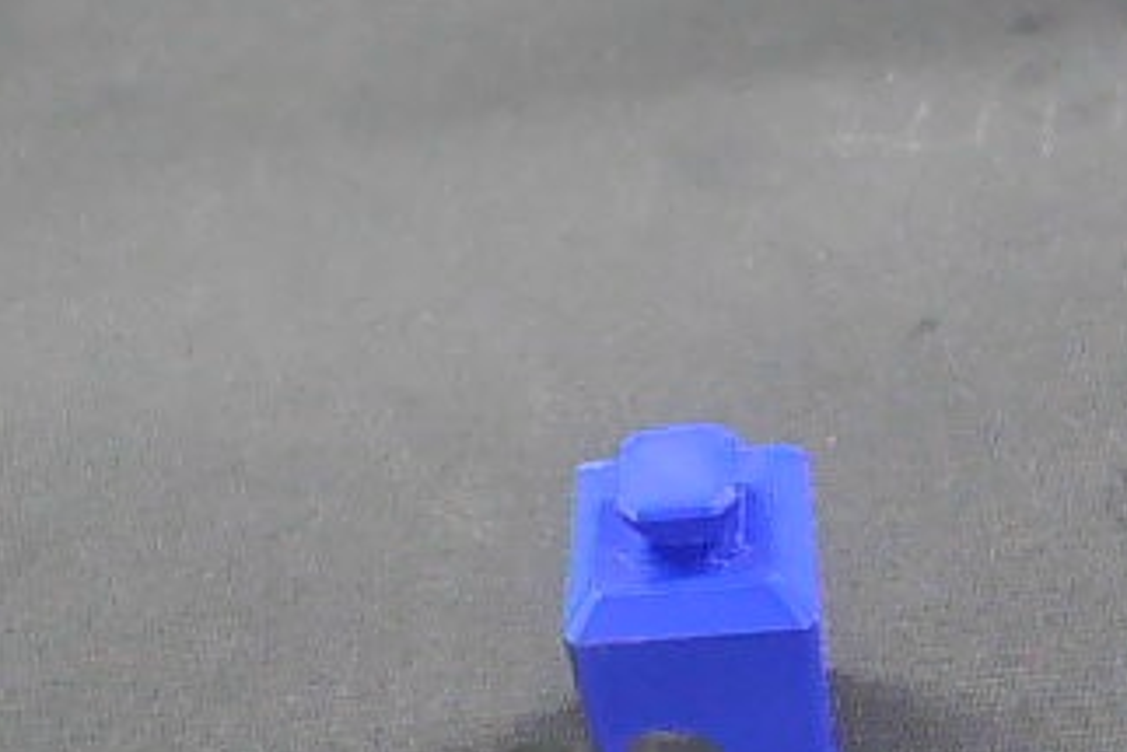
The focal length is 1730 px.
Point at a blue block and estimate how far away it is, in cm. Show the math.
Pixel: (694, 582)
Edges: (570, 650), (821, 626)
Apparent size = sqrt((821 - 570)**2 + (650 - 626)**2) = 252 px
Actual size ~ 4.4 cm
Depth = focal length * actual size / apparent size = 1730 * 4.4 / 252 = 30.2 cm
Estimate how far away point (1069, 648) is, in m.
0.374
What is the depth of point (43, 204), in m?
0.562
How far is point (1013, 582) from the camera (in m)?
0.390
